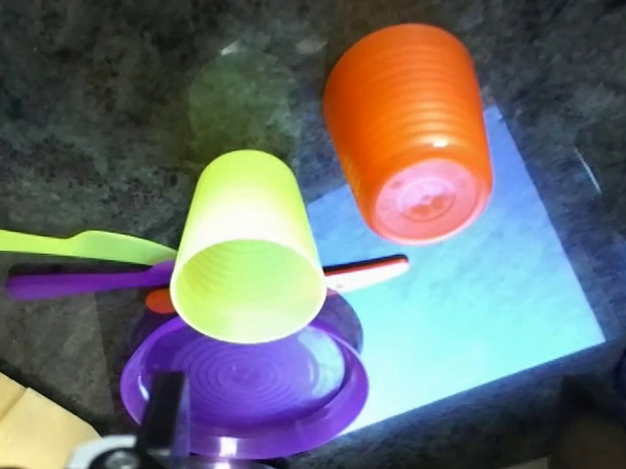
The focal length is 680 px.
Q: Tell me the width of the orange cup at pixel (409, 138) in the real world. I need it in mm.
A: 66 mm
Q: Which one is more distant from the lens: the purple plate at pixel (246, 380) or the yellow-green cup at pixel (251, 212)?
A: The purple plate
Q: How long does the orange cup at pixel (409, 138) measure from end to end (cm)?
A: 10.4 cm
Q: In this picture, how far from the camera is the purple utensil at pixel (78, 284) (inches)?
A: 17.5 in
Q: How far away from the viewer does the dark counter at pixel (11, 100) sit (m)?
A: 0.352 m
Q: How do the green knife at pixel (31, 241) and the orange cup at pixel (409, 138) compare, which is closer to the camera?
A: The orange cup
